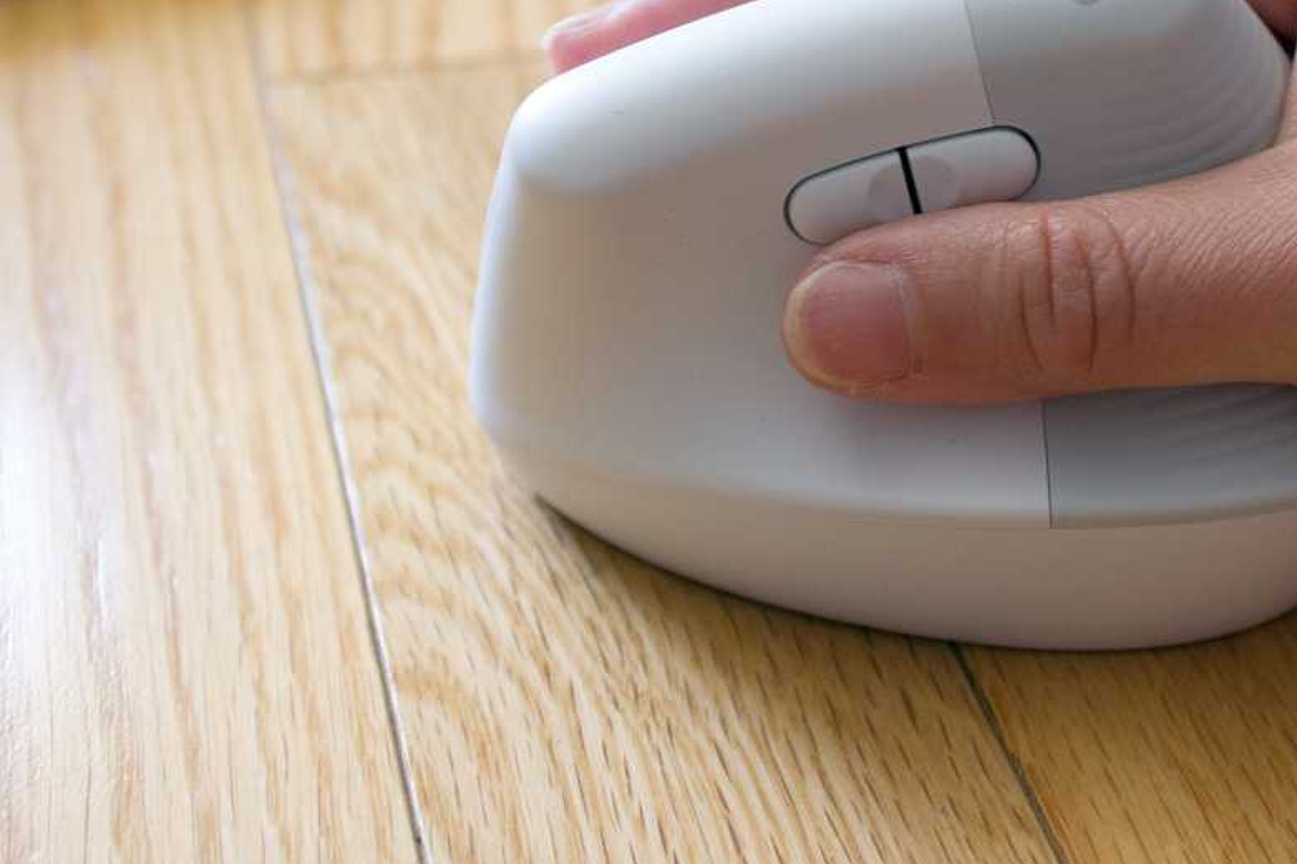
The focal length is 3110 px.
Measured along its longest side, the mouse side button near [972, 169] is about 14 millimetres.
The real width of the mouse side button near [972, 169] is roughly 8 millimetres.
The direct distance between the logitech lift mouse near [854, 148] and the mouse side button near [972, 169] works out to 13 millimetres.
